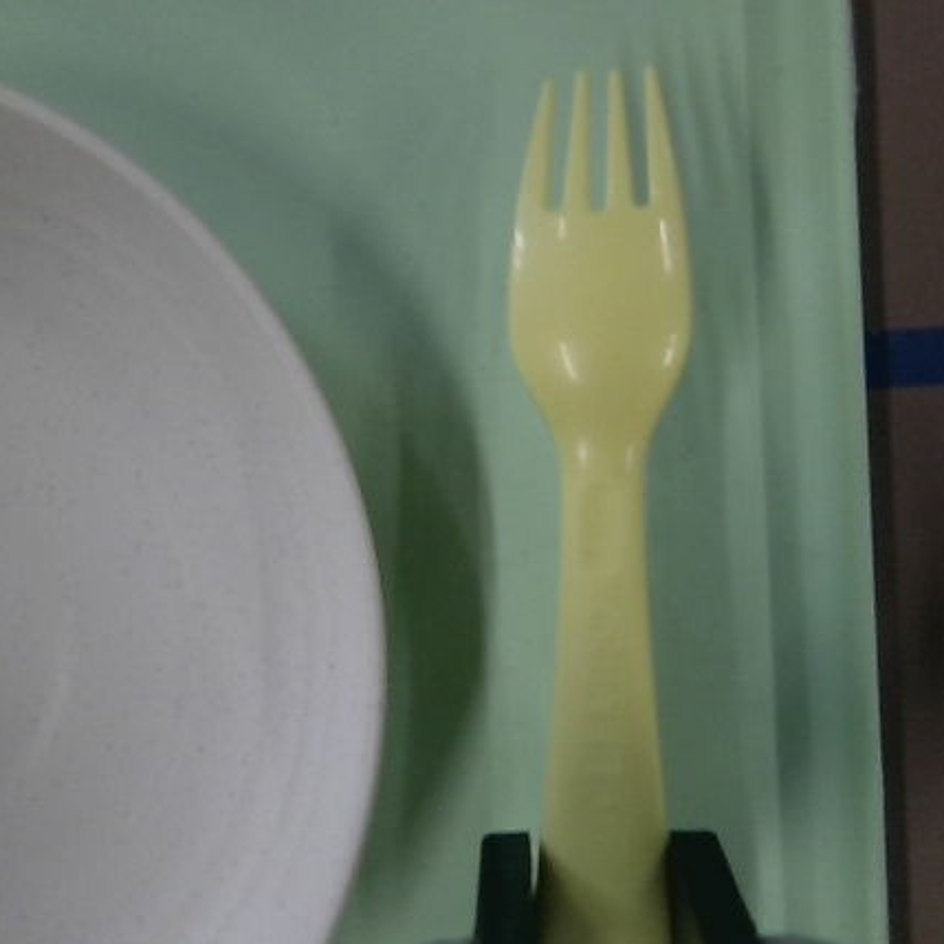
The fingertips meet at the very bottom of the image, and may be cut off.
- Along the line the hand is pointing, how far ahead of the fingertips does the plate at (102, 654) lie?
- About 2.6 cm.
- How far is the fork from the end of the gripper fingers?
- About 9.8 cm.
- Say the move that gets the fingers lined up with the plate.
- 8.8 cm to the left and 3.3 cm up.
